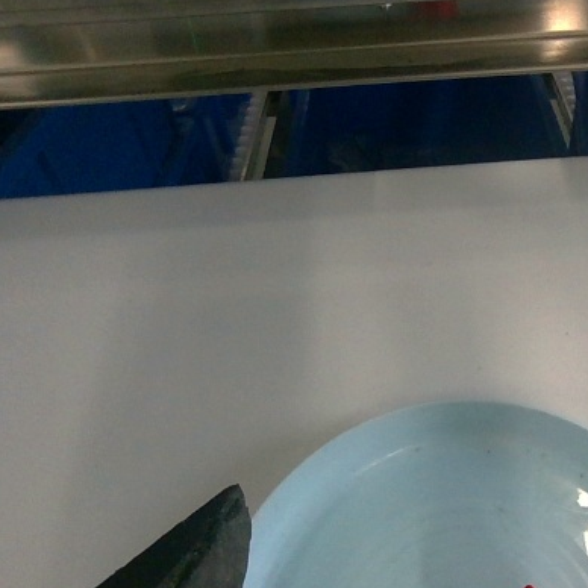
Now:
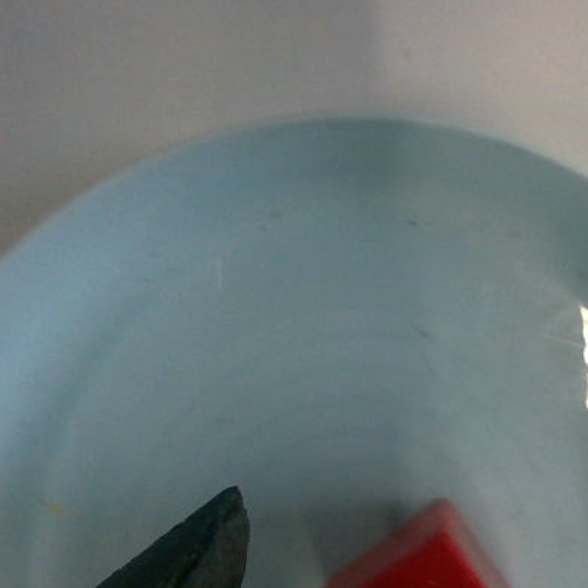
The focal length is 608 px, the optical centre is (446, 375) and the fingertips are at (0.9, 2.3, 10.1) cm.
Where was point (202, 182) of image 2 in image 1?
[383, 434]
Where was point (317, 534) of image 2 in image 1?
out of view
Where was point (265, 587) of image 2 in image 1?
out of view
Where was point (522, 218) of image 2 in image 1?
[547, 447]
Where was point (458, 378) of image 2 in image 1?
[520, 532]
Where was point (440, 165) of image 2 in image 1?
[503, 422]
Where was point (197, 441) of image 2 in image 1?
[377, 572]
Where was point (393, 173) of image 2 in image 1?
[479, 427]
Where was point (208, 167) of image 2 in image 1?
[388, 426]
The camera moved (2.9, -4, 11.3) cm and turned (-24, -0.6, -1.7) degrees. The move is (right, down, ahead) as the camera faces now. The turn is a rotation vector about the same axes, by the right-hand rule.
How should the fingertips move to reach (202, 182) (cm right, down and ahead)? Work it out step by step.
In image 1: (383, 434)
Lens distortion: small
With the camera's turn undone = (383, 434) rotated by (24, 0.6, 1.7) degrees = (389, 170)
Parallax in x = 389 - 202 = 187 px
Pixels from centre = 389 - 446 = -57 px
Depth = (focal length · move right - pixels from centre · move ahead) / parallax = (608 · 2.9 - (-57) · 11.3) / 187 = (1763.2 - (-644.1)) / 187 = 2407.3 / 187 = 12.9 cm
Right of the camera = (x - centre x) · depth / focal length = (202 - 446) · 12.9 / 608 = -5.2 cm
Down from the camera = (y - centre y) · depth / focal length = (182 - 375) · 12.9 / 608 = -4.1 cm
From the fingertips = (right, down, depth) - fingertips = (-5.2, -4.1, 12.9) - (0.9, 2.3, 10.1) = (-6.1, -6.4, 2.8) cm
Would closing now pinch that exact spot? no
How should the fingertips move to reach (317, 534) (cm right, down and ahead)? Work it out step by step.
In image 1: out of view, so can't triangulate
Depth ≈ 12.9 cm
Right of the camera = (x - centre x) · depth / focal length = (317 - 446) · 12.9 / 608 = -2.7 cm
Down from the camera = (y - centre y) · depth / focal length = (534 - 375) · 12.9 / 608 = 3.4 cm
From the fingertips = (right, down, depth) - fingertips = (-2.7, 3.4, 12.9) - (0.9, 2.3, 10.1) = (-3.6, 1.1, 2.8) cm
Would closing now pinch that exact spot? no
